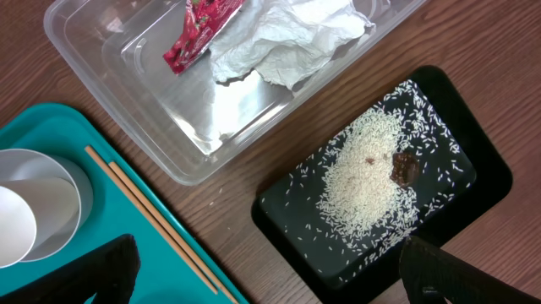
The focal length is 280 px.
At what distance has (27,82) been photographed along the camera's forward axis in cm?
31.6

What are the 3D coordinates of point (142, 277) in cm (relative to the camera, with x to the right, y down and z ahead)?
(-15.9, 16.1, 34.6)

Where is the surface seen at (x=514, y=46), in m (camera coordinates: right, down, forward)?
(0.313, -0.132, 0.346)

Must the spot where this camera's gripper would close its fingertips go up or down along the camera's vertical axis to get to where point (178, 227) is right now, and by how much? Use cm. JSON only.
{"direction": "down", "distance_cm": 5.9}

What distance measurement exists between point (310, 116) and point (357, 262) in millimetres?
202

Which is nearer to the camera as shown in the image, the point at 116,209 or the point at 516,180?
the point at 116,209

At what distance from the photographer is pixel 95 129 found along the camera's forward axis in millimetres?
309

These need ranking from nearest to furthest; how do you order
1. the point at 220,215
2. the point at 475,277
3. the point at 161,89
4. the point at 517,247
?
the point at 475,277 < the point at 161,89 < the point at 220,215 < the point at 517,247

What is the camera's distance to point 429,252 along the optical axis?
0.078 meters

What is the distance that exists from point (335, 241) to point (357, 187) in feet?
0.248

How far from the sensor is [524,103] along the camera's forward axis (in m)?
0.354

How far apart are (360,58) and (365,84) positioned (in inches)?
1.24

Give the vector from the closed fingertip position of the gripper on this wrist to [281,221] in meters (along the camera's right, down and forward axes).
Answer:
(0.017, 0.056, 0.255)

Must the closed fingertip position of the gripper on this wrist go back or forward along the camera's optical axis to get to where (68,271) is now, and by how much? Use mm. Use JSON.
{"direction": "back", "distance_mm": 29}

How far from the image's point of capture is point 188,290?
35.0cm

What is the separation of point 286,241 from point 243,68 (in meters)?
0.220

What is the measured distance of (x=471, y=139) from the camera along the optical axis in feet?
1.094

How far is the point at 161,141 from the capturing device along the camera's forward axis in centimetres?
31.1

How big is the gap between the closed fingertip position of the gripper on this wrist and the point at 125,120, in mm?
188

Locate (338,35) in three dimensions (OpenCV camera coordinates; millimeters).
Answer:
(74, -121, 288)

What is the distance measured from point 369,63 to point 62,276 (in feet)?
1.157

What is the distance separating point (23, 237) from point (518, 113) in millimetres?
572

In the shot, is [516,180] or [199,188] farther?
[516,180]

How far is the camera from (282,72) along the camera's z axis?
31.4 cm

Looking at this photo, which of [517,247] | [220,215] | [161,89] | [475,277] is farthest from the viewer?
[517,247]

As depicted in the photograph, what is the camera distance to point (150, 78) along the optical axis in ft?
1.049
